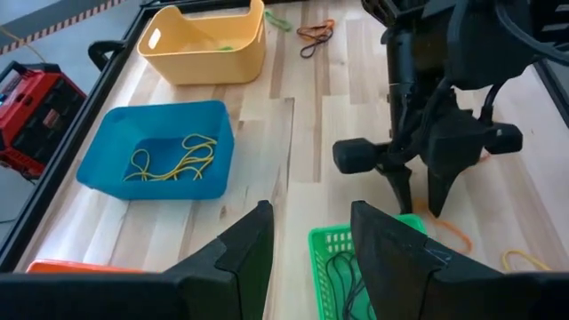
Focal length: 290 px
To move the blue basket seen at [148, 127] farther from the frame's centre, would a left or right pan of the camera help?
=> right
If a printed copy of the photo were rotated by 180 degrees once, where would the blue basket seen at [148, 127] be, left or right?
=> right
